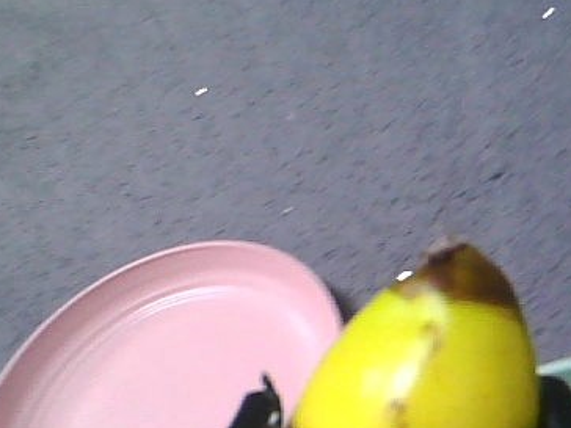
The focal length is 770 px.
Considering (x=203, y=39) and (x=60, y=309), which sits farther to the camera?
(x=203, y=39)

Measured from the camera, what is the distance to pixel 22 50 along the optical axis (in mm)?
782

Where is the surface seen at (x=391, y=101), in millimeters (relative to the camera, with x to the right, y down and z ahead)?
(74, -79, 536)

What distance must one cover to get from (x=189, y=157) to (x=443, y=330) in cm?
48.7

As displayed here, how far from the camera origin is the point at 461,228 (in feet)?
1.416

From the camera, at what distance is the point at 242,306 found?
0.437 m

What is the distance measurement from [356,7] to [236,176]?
0.201 m

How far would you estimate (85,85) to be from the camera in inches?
27.32

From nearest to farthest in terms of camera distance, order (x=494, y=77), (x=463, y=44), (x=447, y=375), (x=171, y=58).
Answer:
(x=447, y=375) → (x=494, y=77) → (x=463, y=44) → (x=171, y=58)

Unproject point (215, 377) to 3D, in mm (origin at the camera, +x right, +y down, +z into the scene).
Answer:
(-37, 87, 415)

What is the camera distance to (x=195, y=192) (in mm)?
537

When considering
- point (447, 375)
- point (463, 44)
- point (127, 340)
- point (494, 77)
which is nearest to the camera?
point (447, 375)

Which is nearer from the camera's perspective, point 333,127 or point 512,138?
point 512,138

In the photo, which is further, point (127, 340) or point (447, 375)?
point (127, 340)

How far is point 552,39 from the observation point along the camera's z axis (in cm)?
52.3

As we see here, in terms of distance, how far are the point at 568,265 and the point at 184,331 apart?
0.216m

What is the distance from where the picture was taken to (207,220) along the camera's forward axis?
20.17 inches

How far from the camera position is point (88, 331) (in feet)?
1.511

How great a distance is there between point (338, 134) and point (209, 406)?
21.5cm

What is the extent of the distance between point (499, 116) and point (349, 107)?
112 mm

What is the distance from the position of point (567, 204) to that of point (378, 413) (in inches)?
14.20

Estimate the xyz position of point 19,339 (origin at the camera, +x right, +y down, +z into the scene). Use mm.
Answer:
(-161, 77, 492)

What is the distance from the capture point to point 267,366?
40.7 cm
